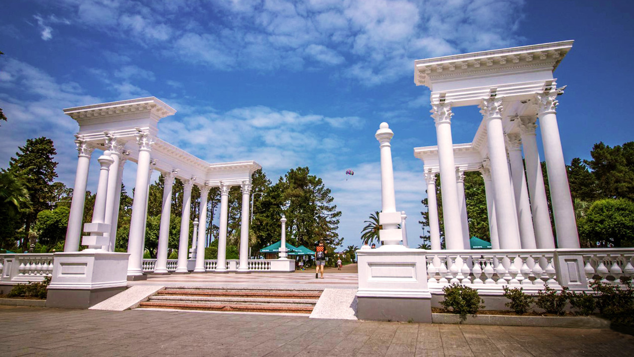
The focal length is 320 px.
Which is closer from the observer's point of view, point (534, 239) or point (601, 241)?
point (534, 239)

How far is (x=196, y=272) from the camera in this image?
2398 centimetres

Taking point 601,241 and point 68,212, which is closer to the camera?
point 601,241

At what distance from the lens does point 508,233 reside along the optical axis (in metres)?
11.4

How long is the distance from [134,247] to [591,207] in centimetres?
3434

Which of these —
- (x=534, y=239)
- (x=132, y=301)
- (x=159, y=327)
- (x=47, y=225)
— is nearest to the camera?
(x=159, y=327)

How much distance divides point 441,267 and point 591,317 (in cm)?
321

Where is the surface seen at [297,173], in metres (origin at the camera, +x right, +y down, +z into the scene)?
(-3.31, -0.87, 53.34)

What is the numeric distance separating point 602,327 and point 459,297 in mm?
2975

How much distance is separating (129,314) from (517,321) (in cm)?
984

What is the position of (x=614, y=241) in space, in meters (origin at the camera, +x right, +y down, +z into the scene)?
(24.30, 5.10, 26.19)

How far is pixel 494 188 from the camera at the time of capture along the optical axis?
39.4 feet

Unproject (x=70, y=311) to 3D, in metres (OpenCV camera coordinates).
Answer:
(-7.36, 3.98, 9.58)

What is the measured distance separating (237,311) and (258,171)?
43.3 metres

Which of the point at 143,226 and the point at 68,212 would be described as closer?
the point at 143,226

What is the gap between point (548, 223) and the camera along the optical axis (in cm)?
1264

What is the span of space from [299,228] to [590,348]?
154 feet

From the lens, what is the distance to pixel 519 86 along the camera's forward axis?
12727 millimetres

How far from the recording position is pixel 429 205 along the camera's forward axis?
21.2 metres

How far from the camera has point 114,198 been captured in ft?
59.6

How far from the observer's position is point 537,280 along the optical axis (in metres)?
8.38

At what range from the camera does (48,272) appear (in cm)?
1188

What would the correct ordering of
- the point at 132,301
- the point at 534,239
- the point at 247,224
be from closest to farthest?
the point at 132,301 < the point at 534,239 < the point at 247,224
